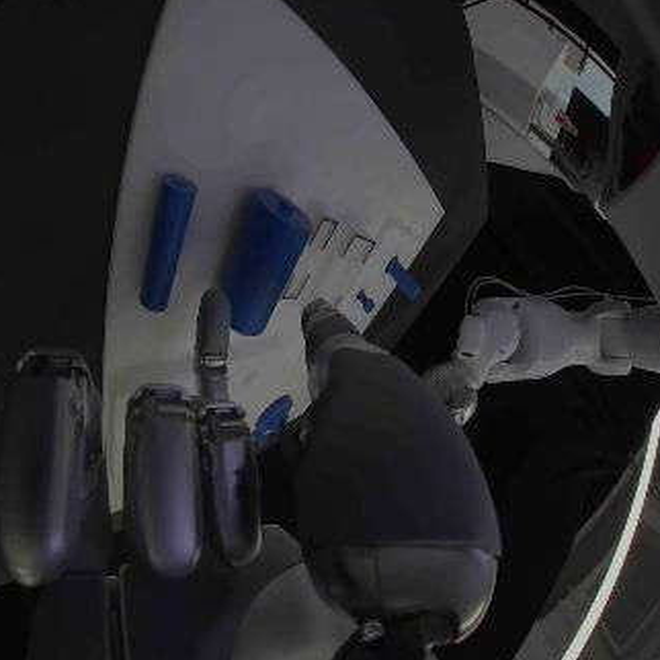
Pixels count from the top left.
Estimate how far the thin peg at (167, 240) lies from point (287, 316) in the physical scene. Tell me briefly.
Straight-line distance, point (287, 316) to the thin peg at (167, 240): 14.0 cm.
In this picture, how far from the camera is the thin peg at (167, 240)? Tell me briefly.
Looking through the camera, the thin peg at (167, 240) is about 9.7 cm away.
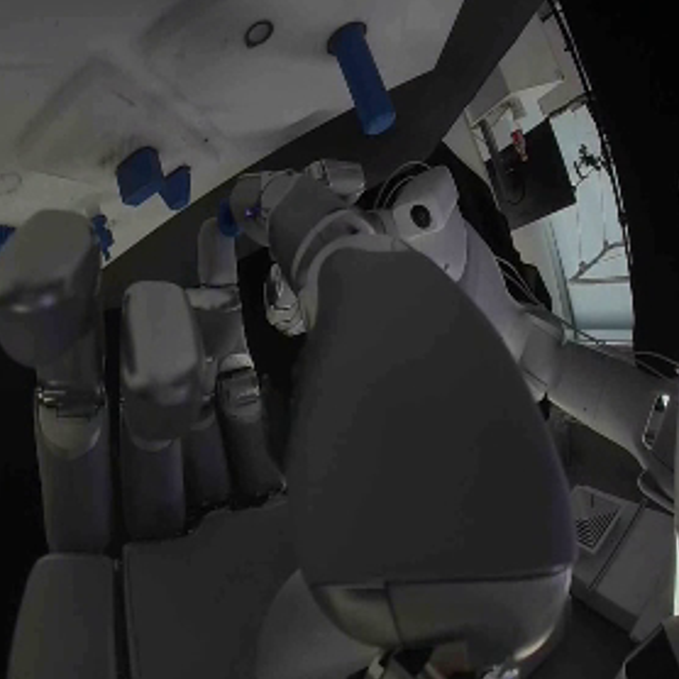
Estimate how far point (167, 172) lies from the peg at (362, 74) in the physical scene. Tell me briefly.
Straight-line distance, the peg at (362, 74) to point (167, 172): 12.3 cm.
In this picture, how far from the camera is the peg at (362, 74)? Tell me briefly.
Looking through the camera, the peg at (362, 74) is about 13.0 cm away.
